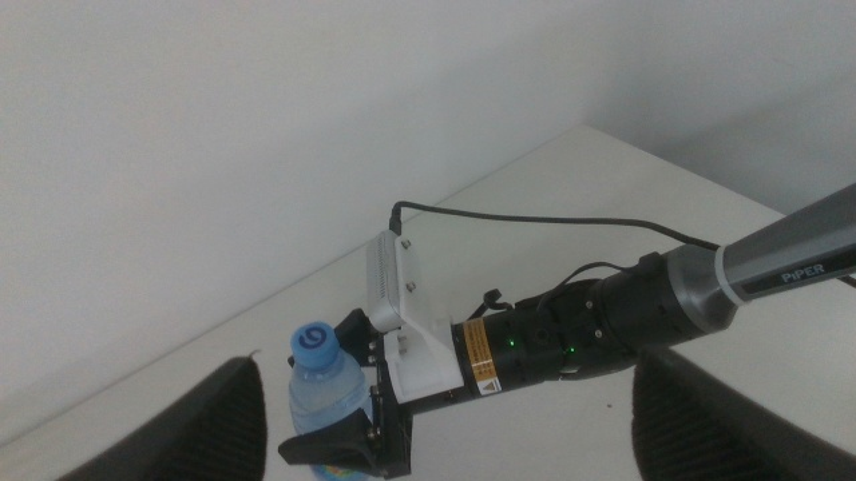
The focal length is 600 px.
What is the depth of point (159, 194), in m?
0.560
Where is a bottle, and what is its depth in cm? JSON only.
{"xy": [328, 388], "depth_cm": 41.6}
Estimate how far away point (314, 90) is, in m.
0.614
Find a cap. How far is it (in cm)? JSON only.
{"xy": [313, 340], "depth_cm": 42.1}
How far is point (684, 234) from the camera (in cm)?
72.2
